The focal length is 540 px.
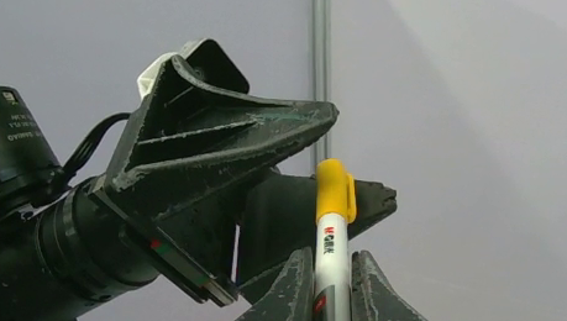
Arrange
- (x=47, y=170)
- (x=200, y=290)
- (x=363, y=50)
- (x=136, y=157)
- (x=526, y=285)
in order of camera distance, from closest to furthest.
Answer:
(x=136, y=157) < (x=200, y=290) < (x=47, y=170) < (x=526, y=285) < (x=363, y=50)

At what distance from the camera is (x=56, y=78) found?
75.9 centimetres

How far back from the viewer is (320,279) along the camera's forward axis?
0.137 m

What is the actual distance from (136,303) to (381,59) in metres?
0.570

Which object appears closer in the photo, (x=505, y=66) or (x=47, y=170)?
(x=47, y=170)

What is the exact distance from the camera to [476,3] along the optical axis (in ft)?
2.609

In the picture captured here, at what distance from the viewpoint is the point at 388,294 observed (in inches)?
4.08

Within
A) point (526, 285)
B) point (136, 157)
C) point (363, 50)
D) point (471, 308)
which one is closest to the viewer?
point (136, 157)

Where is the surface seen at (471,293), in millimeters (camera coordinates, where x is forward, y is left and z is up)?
(822, -303, -214)

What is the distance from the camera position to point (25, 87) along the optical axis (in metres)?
0.739

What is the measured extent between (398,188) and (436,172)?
0.281 feet

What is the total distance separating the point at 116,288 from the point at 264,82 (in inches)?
29.00

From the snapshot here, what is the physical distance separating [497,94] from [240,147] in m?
0.672

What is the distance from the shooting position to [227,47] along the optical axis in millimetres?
920

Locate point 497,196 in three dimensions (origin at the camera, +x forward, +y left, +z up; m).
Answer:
(0.781, -0.326, -0.055)

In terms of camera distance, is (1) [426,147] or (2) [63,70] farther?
(1) [426,147]

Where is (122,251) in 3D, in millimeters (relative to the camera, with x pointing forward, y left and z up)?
(246, 71, -41)

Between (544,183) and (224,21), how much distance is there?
0.565 m

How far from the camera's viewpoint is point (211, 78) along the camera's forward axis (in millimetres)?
316

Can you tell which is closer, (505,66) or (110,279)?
(110,279)

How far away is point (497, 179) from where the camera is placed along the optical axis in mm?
780

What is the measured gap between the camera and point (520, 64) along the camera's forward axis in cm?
74.5

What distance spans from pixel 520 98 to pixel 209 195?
2.187 ft
